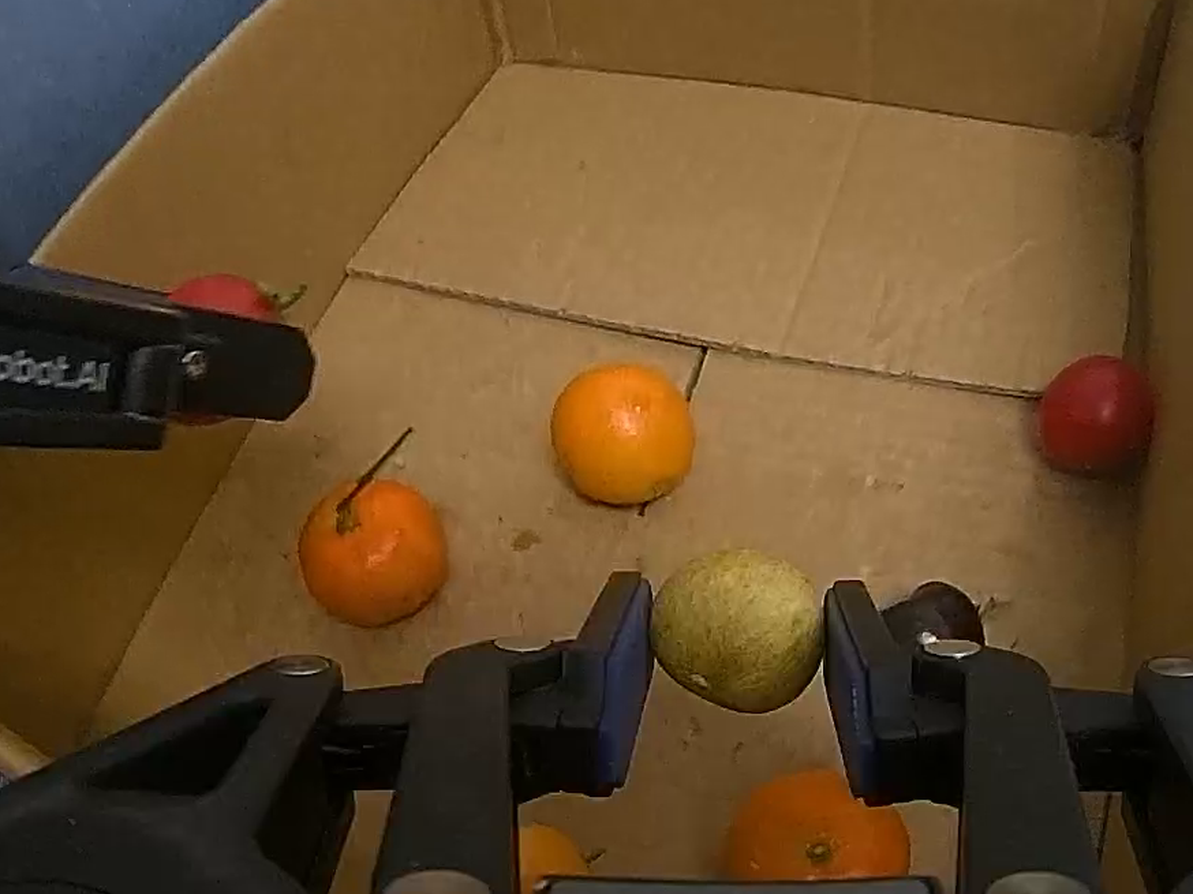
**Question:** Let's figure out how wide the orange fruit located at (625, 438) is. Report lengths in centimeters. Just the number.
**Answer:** 3.9

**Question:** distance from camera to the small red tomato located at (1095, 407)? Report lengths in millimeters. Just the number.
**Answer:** 262

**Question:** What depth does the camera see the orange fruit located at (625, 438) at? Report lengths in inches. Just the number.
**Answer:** 10.5

